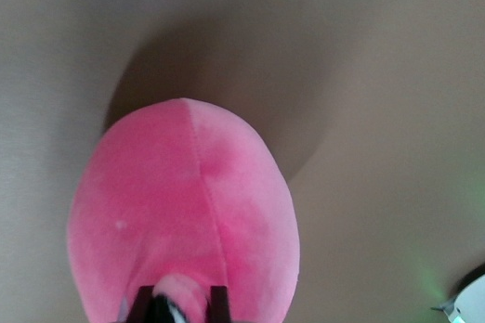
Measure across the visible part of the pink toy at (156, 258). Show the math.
Physical size ≈ 12.4 cm
Endpoints: (86, 312), (277, 168)
Size in pixels = √((277 − 86)² + (312 − 168)²) = 239 px
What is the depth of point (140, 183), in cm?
17.1
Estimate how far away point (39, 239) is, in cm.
30.9
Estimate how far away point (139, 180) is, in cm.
17.2
